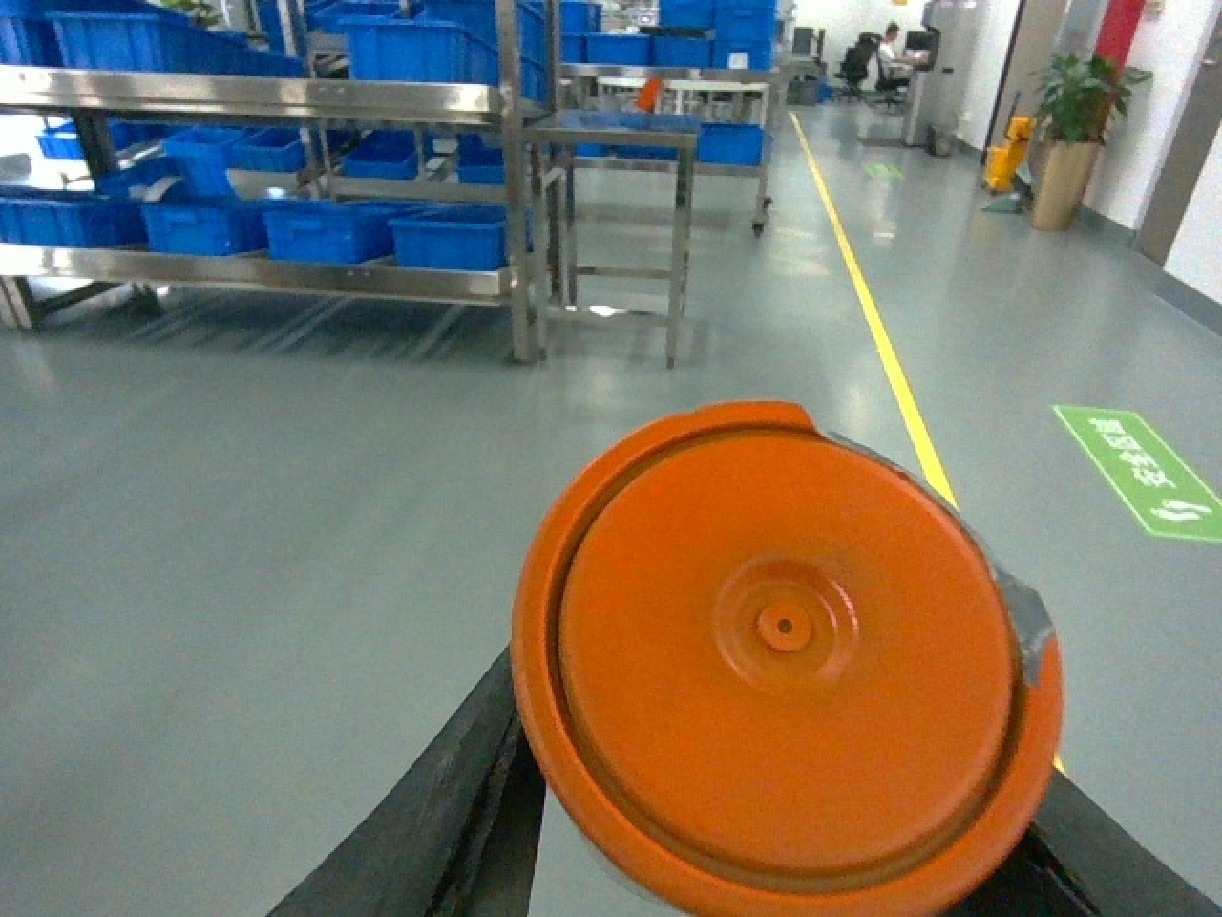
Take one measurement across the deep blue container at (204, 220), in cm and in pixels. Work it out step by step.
Physical size ≈ 16.9 cm
Opposite edges: (204, 201), (204, 255)
Size in pixels = 255 − 201 = 54 px
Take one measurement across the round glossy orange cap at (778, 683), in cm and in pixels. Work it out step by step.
Physical size ≈ 4.8 cm
Opposite edges: (577, 481), (979, 884)
Size in pixels = √((979 − 577)² + (884 − 481)²) = 569 px
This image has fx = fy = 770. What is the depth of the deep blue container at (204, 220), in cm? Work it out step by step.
Distance from the camera = focal length × physical size / size in pixels = 770 × 16.9 / 54 = 241.0 cm
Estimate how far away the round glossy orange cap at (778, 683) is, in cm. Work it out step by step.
Distance from the camera = focal length × physical size / size in pixels = 770 × 4.8 / 569 = 6.5 cm
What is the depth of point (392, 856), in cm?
6.2
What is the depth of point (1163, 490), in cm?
201.8
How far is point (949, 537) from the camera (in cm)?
6.9
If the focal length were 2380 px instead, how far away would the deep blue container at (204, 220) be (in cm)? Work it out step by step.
Distance from the camera = focal length × physical size / size in pixels = 2380 × 16.9 / 54 = 744.9 cm
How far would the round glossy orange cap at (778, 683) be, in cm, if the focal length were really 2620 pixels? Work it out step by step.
Distance from the camera = focal length × physical size / size in pixels = 2620 × 4.8 / 569 = 22.1 cm
